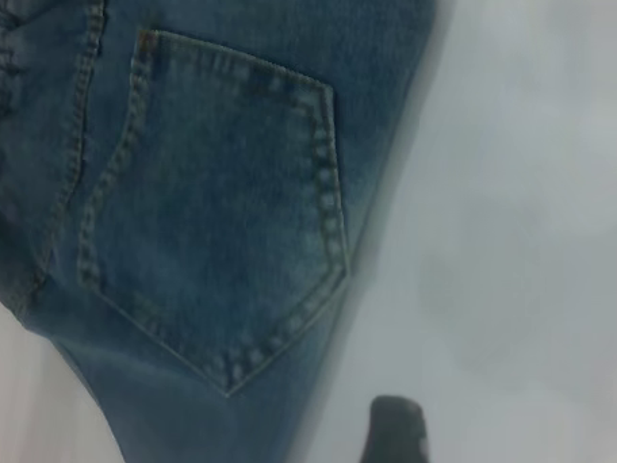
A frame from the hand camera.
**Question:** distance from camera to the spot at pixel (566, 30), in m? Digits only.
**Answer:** 0.242

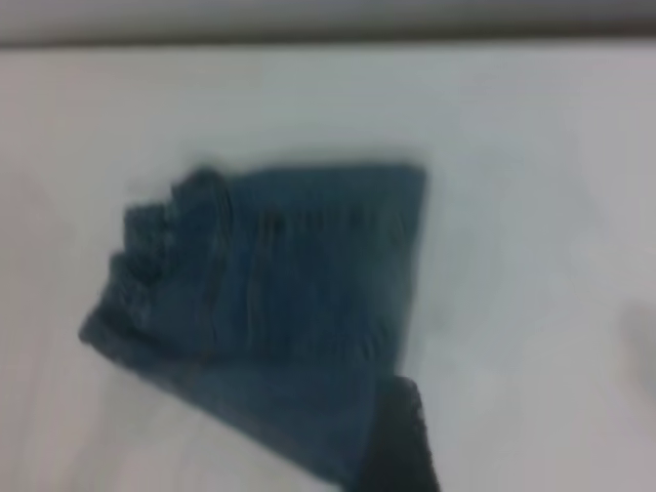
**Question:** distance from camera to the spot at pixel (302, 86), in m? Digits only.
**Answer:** 0.555

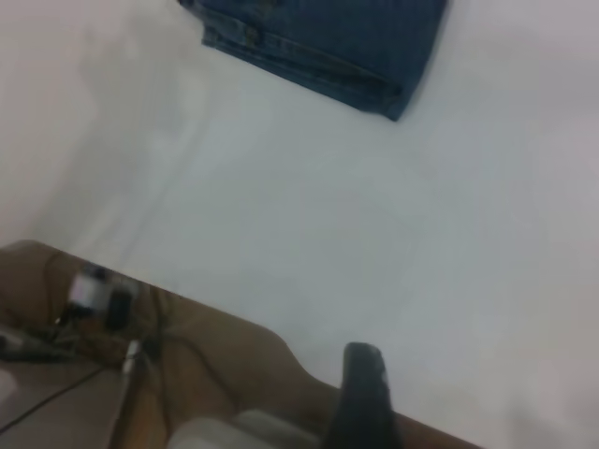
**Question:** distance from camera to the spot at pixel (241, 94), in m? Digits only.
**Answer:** 0.583

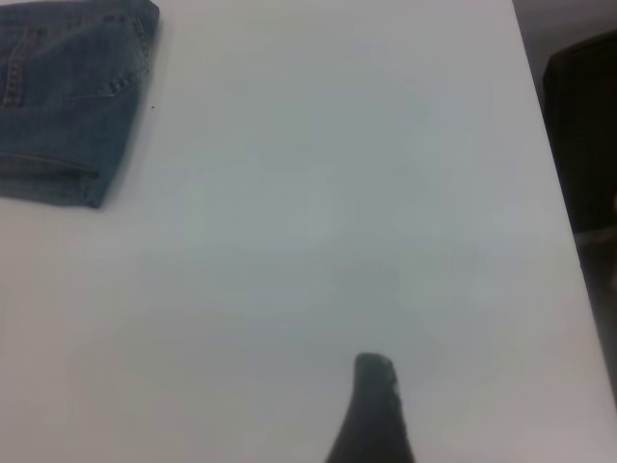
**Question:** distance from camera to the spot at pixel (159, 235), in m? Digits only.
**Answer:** 0.501

